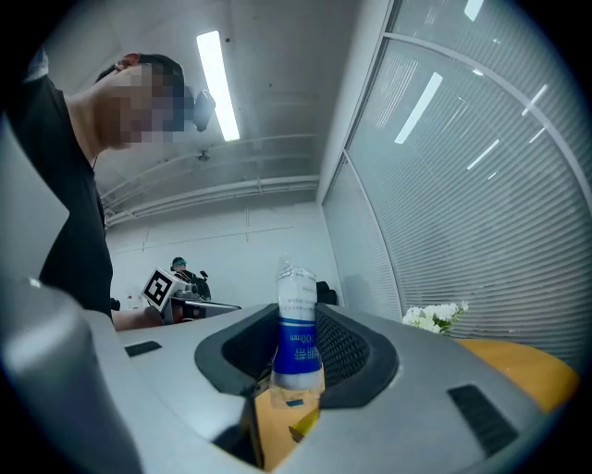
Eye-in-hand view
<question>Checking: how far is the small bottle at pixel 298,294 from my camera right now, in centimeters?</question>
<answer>10.4</answer>
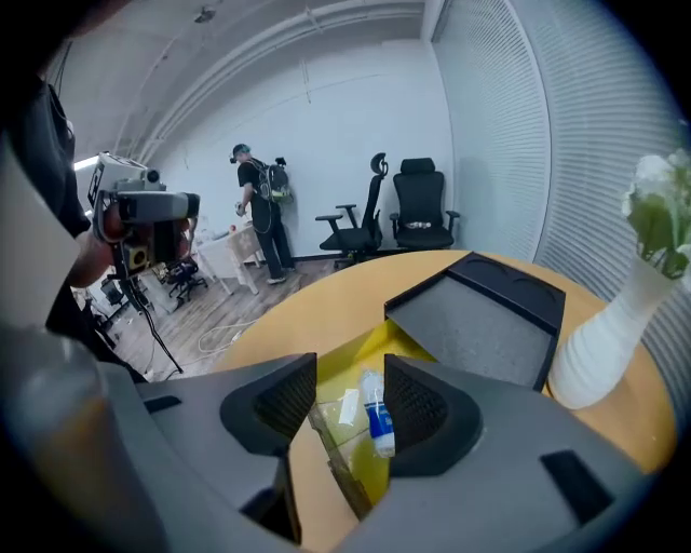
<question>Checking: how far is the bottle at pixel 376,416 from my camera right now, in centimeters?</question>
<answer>13.5</answer>
